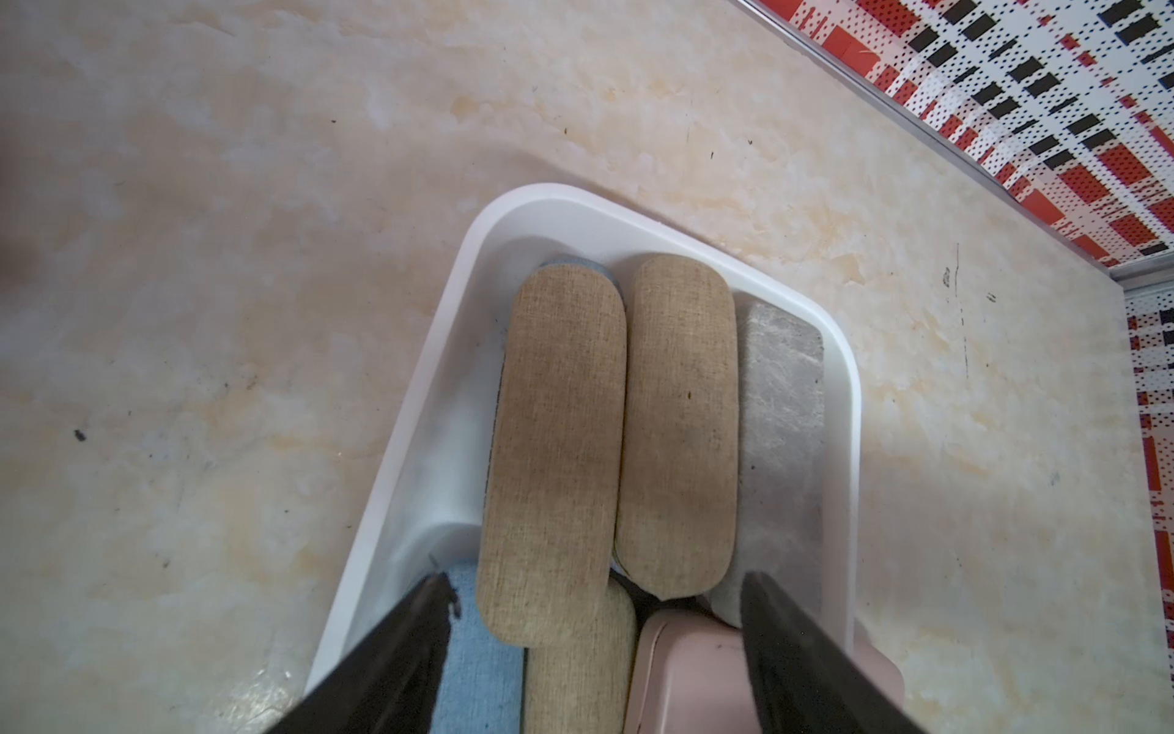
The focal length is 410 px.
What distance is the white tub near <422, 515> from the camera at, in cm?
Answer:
Approximately 21.9 cm.
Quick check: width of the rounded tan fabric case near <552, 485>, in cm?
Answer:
5.7 cm, roughly.
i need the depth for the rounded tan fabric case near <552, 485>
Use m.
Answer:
0.177 m or so.
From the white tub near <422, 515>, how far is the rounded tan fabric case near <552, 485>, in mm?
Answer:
Straight line: 89 mm.
